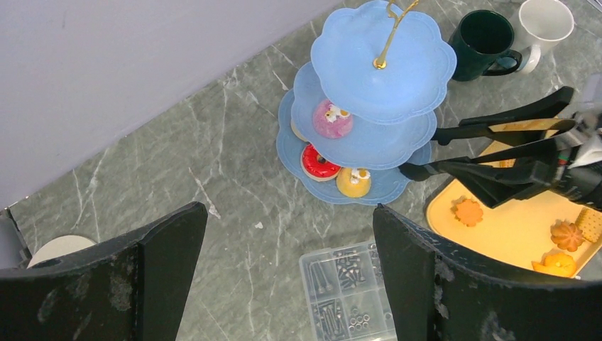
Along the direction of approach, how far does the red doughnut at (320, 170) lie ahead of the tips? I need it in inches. 9.1 inches
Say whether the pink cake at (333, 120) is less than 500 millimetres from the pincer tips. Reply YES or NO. YES
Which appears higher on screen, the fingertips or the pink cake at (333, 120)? The pink cake at (333, 120)
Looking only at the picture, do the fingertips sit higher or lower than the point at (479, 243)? Higher
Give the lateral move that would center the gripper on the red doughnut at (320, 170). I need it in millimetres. Right 36 millimetres
